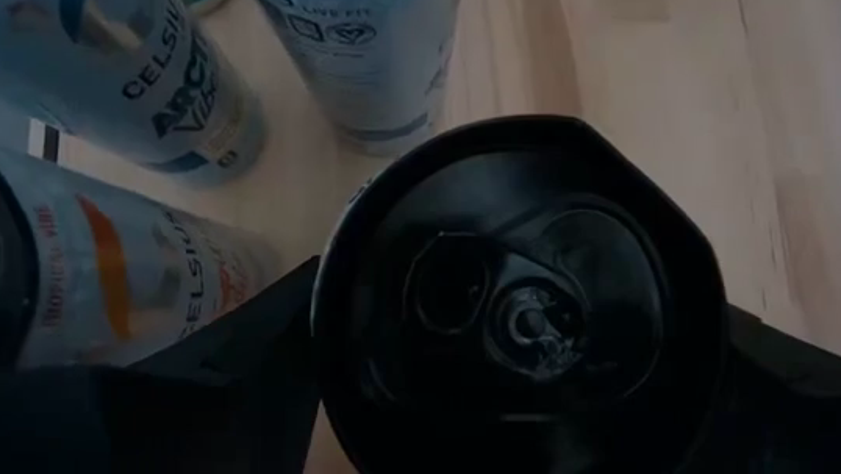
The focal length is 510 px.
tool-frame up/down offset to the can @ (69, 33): up: 52mm
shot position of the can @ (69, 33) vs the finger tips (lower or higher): higher
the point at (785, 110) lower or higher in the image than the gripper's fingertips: higher
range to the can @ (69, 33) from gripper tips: 106mm
